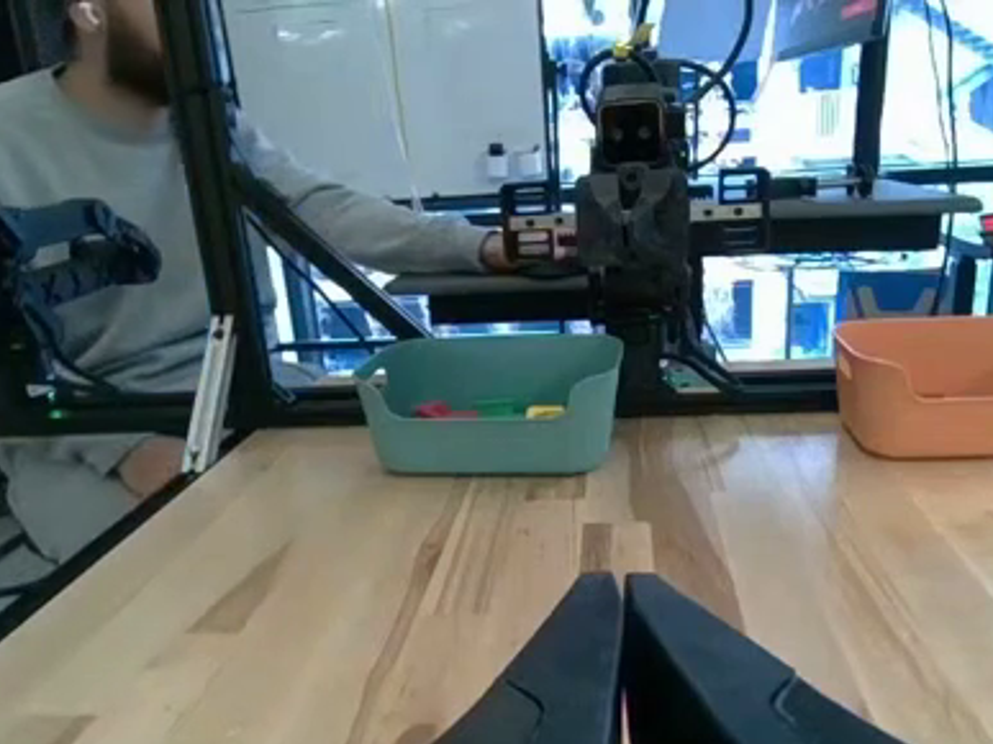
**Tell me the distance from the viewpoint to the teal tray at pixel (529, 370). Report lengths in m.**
0.720 meters

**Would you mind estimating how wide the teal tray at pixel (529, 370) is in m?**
0.187 meters

